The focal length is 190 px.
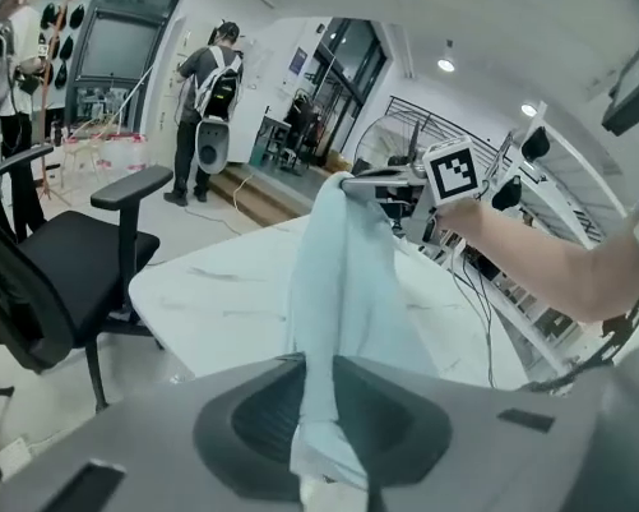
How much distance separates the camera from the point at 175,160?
1435 mm

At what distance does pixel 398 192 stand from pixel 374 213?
0.062 m

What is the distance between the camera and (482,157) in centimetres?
487.2

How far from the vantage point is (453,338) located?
0.291m

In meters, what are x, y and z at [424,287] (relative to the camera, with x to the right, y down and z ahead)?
(0.245, 0.073, 0.416)

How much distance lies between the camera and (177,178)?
1487 millimetres

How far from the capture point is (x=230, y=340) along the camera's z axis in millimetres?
144

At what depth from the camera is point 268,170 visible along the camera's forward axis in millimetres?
2784

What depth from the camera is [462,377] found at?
0.216 meters

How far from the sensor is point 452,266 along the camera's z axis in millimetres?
1227

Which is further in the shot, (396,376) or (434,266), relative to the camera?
(434,266)

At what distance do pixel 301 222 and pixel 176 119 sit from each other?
2324mm

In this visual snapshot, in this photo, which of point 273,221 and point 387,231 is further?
point 273,221

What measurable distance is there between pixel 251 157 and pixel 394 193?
3.007 metres

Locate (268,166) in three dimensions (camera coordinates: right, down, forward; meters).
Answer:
(-0.838, -1.487, 2.988)

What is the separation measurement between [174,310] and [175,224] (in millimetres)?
1632

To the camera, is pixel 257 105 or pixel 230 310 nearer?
pixel 230 310

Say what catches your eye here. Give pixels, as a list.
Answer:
- towel (343, 287)
